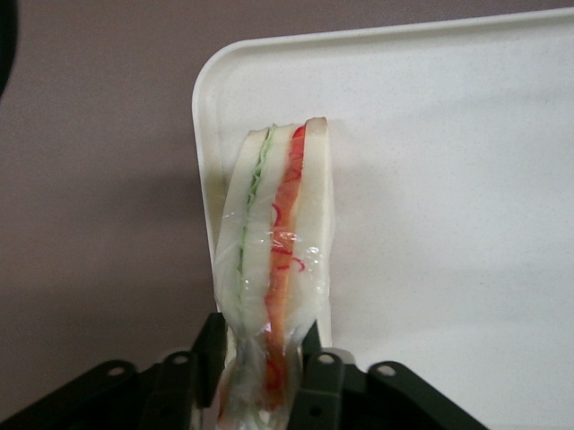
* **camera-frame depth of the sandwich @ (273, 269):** 13.5 centimeters
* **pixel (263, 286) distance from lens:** 13.3 centimeters
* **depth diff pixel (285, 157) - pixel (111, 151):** -5.3 centimeters
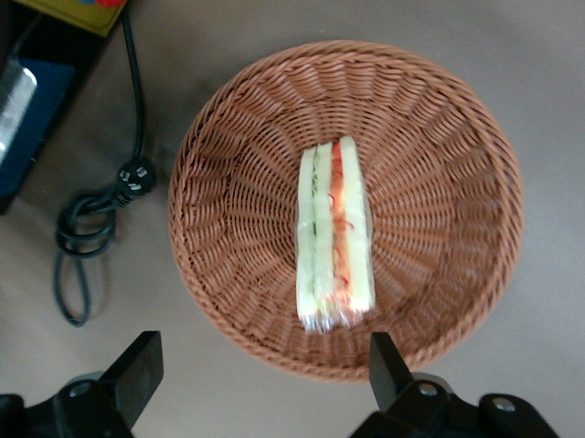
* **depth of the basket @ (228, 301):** 34.3 centimeters
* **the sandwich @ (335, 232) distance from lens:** 25.3 centimeters
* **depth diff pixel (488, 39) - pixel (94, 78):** -5.7 centimeters
